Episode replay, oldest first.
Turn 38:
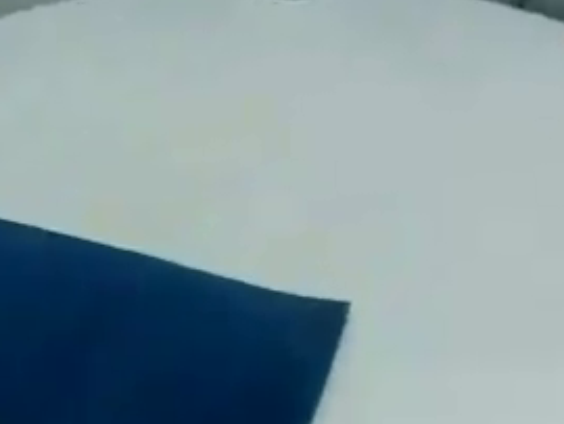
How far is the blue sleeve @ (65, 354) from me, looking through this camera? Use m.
0.150
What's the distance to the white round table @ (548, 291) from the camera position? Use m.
0.185
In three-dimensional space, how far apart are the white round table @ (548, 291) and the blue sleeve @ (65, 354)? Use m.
0.217
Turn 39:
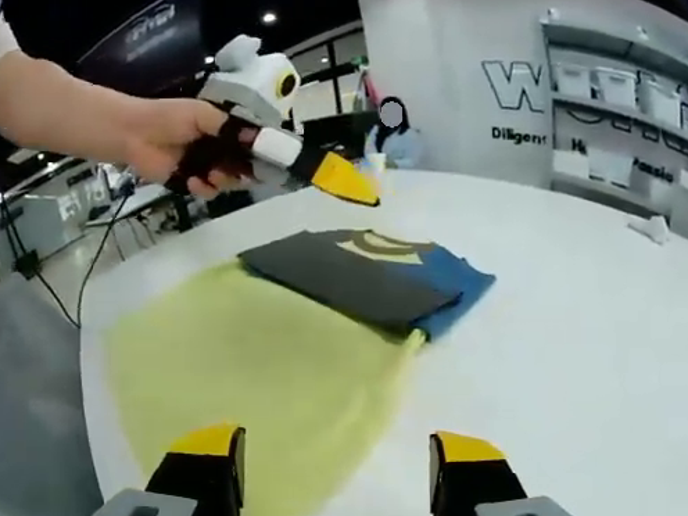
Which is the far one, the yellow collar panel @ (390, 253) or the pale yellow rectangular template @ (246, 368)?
yellow collar panel
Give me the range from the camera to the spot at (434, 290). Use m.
0.314
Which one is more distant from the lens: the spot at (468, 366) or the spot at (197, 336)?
spot at (197, 336)
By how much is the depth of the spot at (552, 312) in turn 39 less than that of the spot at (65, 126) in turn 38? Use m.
0.045
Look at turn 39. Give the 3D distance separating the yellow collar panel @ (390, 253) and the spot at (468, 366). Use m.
0.225
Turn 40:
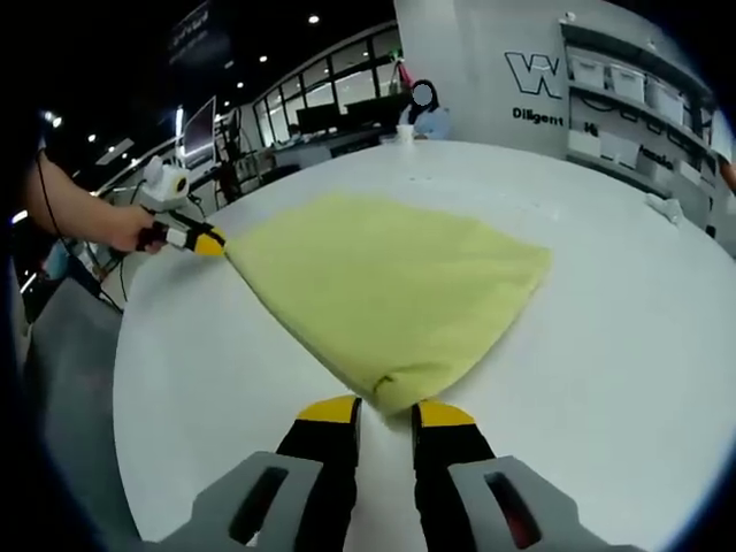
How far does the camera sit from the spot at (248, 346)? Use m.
0.174
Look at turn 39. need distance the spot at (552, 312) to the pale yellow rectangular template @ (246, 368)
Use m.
0.320
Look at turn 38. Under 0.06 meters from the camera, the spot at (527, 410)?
No
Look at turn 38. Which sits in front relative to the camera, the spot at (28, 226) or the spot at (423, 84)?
spot at (28, 226)
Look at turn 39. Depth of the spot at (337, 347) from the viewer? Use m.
0.254
